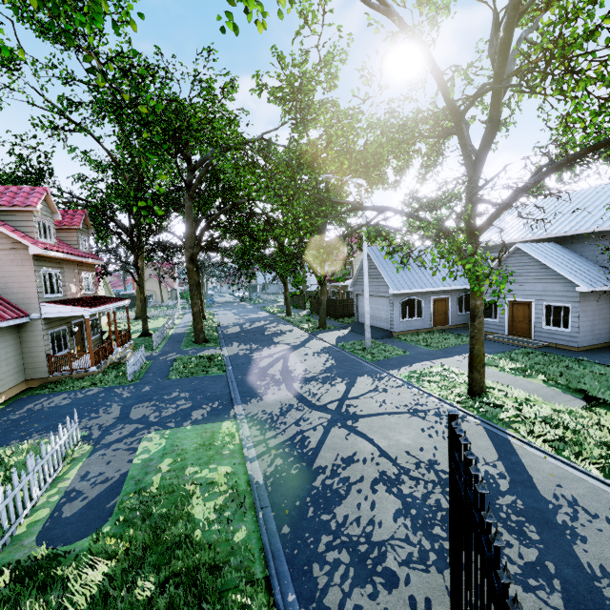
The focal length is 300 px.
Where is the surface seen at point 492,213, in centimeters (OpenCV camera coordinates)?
(589, -286, 959)

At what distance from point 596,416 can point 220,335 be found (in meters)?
23.5

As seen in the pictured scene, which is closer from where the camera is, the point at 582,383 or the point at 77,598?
the point at 77,598

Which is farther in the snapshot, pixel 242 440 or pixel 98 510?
pixel 242 440

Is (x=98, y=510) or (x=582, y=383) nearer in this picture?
(x=98, y=510)

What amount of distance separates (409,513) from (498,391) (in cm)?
747

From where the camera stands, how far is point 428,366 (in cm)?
1456

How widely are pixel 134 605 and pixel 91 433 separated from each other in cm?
670

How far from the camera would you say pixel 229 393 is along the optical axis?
12758 millimetres

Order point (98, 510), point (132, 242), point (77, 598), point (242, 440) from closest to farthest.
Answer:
point (77, 598)
point (98, 510)
point (242, 440)
point (132, 242)

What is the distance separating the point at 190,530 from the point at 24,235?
15.0 m

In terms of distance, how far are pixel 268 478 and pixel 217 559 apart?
6.98ft

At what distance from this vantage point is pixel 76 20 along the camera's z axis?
501cm

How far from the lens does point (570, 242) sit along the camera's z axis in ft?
57.9

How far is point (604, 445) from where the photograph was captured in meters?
7.53

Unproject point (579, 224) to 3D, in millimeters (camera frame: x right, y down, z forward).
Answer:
(15428, -4534, 17172)

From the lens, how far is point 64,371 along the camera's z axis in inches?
577

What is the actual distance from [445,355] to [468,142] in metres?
10.5

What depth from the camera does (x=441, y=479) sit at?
6797mm

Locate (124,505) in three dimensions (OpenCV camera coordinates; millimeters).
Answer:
(-3803, 4224, 6422)

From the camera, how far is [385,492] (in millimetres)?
6508

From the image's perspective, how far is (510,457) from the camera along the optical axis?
24.5 ft

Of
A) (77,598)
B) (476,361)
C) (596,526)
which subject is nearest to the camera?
(77,598)
